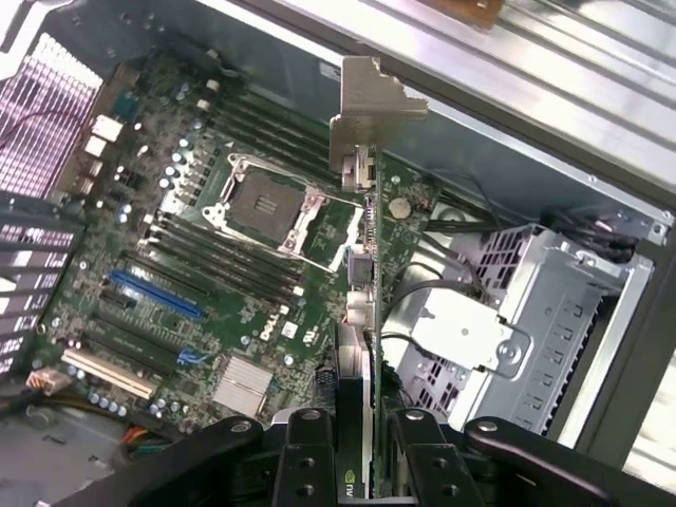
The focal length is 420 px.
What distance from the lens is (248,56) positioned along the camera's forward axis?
0.313 meters

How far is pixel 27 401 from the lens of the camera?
32.8 cm

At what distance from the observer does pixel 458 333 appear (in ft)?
1.011

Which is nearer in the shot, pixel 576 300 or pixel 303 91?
pixel 576 300

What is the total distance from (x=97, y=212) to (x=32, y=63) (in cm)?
14.0

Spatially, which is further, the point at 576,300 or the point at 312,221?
the point at 312,221

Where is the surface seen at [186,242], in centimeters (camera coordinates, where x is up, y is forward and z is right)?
(1.5, 38.3, -13.9)

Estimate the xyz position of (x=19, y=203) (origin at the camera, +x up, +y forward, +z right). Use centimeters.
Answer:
(4.3, 31.8, -24.5)

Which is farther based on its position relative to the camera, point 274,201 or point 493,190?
point 274,201

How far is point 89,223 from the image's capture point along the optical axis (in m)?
0.383

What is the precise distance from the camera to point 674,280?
245 millimetres

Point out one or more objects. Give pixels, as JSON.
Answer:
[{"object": "gpu", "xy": [365, 265]}]

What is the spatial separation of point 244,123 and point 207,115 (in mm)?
34

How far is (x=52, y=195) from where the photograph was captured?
0.351 metres

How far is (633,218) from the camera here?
27.1 cm

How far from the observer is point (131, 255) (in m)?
0.381

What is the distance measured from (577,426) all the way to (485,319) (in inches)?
3.60

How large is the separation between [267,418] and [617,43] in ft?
1.689
